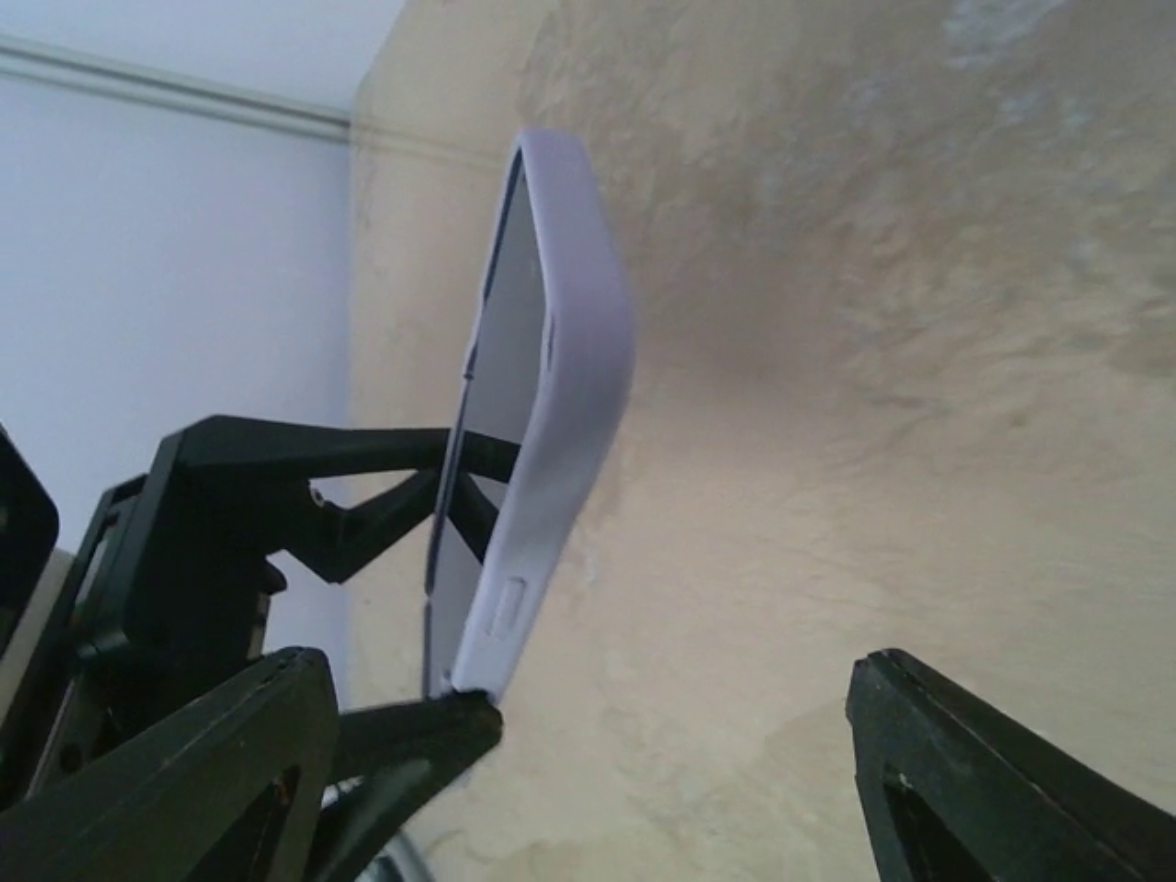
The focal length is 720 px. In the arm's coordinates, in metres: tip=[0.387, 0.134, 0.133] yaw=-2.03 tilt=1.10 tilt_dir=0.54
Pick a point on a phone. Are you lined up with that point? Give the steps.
Phone: at (554, 340)
Spot straight below the gripper: (1069, 603)
Gap right in the image ~ 0.003 m
Gap up in the image ~ 0.045 m
Image right, in the arm's axes = (cos(yaw), sin(yaw)) = (cos(-2.03), sin(-2.03)) = (-0.443, -0.896)
Image up, in the arm's axes = (-sin(yaw), cos(yaw)) = (0.896, -0.443)
Move = gap right * image right + gap up * image up = 0.003 * (-0.443, -0.896) + 0.045 * (0.896, -0.443) = (0.039, -0.023) m
New position = tip + move = (0.387, 0.134) + (0.039, -0.023) = (0.426, 0.111) m
Distance to move = sqrt(0.039**2 + (-0.023)**2) = 0.045 m
Lined up (within 0.02 m)? 0.045 >= 0.02, so no
